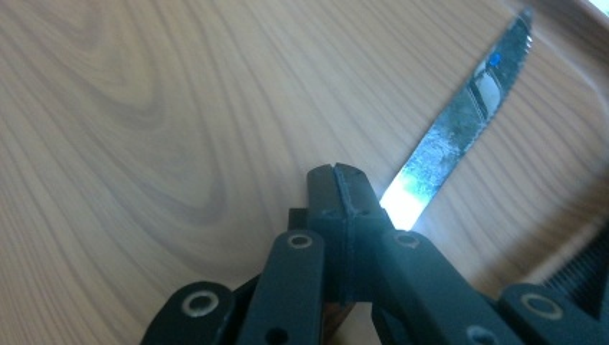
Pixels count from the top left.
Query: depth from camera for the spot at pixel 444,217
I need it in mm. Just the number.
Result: 109
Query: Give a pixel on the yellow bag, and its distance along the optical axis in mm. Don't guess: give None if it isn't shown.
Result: None
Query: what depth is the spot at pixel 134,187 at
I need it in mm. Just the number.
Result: 120
